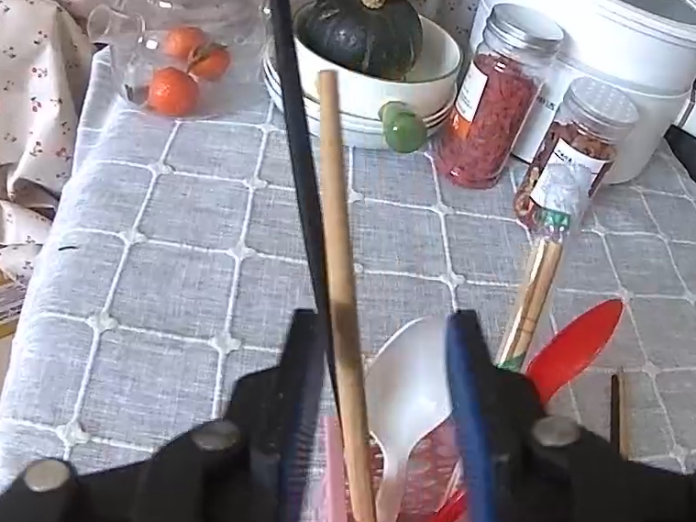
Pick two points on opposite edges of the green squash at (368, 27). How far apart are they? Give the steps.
True size ≈ 9.5 cm
Edges: (315, 1), (419, 53)
Size in the image = √((419 - 315)² + (53 - 1)²) = 116 px
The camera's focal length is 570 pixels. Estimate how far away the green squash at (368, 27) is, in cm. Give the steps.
Depth = focal length × true size / size in the image = 570 × 9.5 / 116 = 46.7 cm
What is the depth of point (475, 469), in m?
0.079
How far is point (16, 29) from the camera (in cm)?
40.5
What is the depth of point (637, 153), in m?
0.483
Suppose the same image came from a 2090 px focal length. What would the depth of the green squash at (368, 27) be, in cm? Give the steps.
Depth = focal length × true size / size in the image = 2090 × 9.5 / 116 = 171.2 cm
